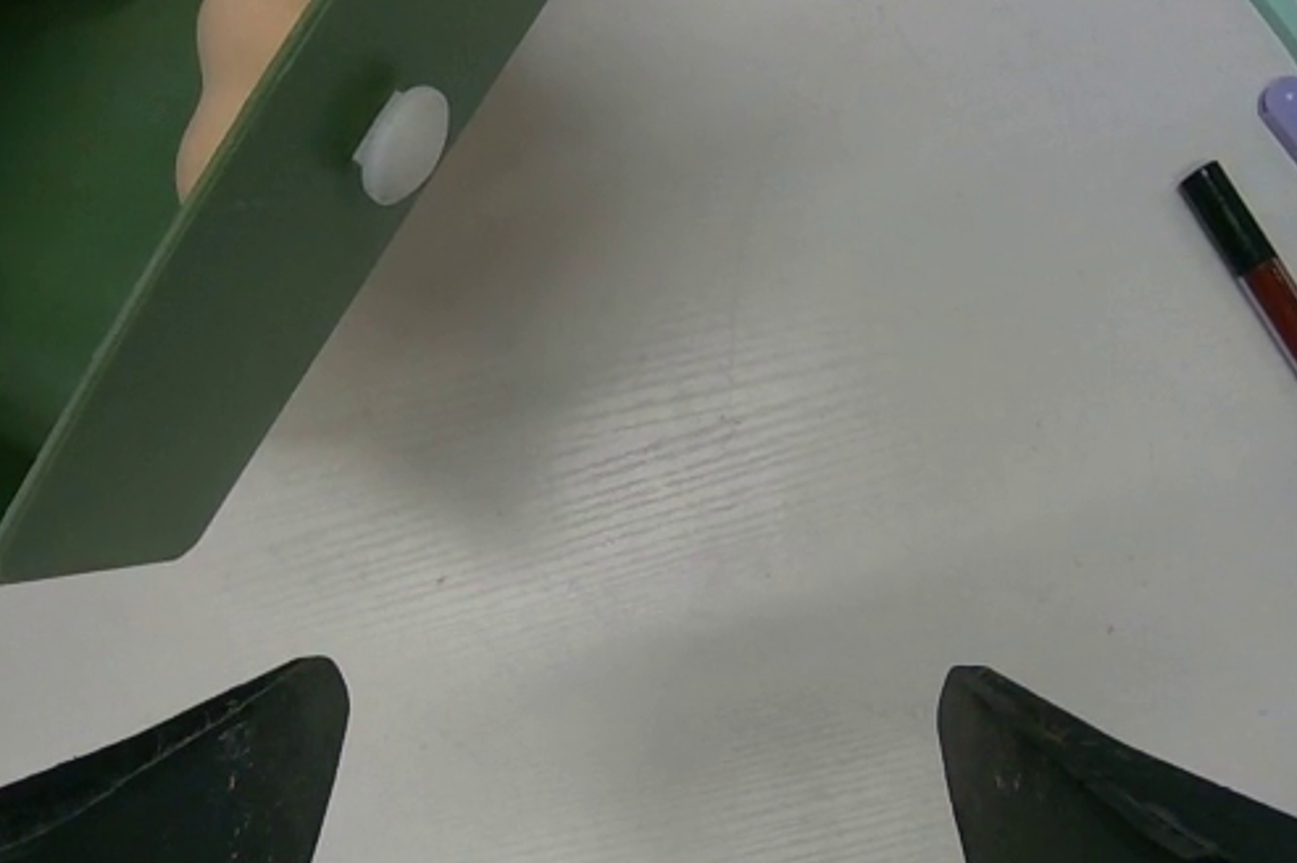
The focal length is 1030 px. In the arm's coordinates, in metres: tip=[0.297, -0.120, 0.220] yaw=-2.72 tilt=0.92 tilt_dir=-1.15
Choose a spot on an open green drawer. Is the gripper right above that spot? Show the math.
Open green drawer: at (245, 314)
Spot straight below the gripper: (661, 636)
Gap right in the picture: about -0.066 m
Gap up in the picture: about 0.058 m
Picture right, in the arm's axes = (cos(yaw), sin(yaw)) = (cos(-2.72), sin(-2.72)) = (-0.912, -0.409)
Picture up, in the arm's axes = (-sin(yaw), cos(yaw)) = (0.409, -0.912)
Move = gap right * picture right + gap up * picture up = -0.066 * (-0.912, -0.409) + 0.058 * (0.409, -0.912) = (0.084, -0.026) m
Goal = tip + move = (0.297, -0.120) + (0.084, -0.026) = (0.381, -0.146) m
Length of the move = sqrt(0.084^2 + (-0.026)^2) = 0.088 m
Lined up (within 0.02 m)? 0.088 >= 0.02, so no
